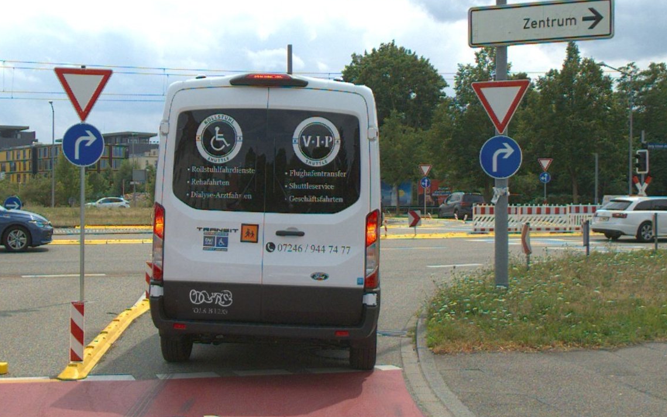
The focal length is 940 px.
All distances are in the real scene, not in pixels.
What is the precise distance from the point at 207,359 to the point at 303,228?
2003mm

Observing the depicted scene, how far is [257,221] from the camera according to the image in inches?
302

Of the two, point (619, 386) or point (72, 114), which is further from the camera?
point (72, 114)

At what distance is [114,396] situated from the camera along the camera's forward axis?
721 cm

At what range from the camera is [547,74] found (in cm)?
7090

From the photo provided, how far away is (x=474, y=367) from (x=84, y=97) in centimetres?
711

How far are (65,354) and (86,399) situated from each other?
1.29 m

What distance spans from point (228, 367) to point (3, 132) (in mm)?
6316

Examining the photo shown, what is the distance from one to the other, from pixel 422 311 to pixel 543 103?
59811 millimetres

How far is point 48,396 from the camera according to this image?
25.3ft

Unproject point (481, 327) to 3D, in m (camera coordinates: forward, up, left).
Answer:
(10.57, -1.25, -1.62)

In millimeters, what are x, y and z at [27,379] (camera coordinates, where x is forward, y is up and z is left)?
(7708, -1358, 2541)

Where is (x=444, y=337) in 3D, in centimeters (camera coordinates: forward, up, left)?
(1013, -129, -117)

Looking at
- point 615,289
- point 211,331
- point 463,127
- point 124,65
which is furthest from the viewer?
point 463,127

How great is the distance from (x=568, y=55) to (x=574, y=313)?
204ft

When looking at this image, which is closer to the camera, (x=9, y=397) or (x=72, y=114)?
(x=9, y=397)

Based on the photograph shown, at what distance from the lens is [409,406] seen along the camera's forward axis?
7.18 m

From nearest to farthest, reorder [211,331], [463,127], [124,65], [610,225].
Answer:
[211,331], [124,65], [610,225], [463,127]

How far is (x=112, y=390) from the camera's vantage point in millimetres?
7410

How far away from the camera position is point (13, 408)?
6785mm

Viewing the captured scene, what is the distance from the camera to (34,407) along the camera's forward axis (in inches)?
268

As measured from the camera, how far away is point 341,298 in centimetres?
764

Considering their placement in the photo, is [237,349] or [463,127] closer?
[237,349]
